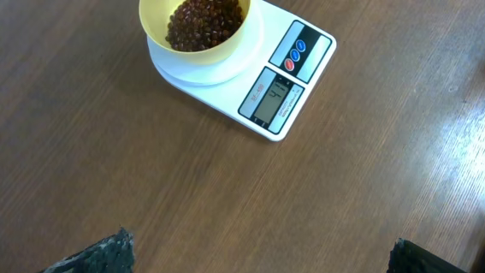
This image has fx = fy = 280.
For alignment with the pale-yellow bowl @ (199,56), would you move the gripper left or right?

left

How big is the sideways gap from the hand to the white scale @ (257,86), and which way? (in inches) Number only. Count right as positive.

-0.4

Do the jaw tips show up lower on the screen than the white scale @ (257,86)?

yes

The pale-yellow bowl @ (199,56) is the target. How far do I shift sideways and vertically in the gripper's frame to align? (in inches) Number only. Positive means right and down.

-2.6, -1.5

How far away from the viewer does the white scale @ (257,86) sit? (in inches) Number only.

13.0

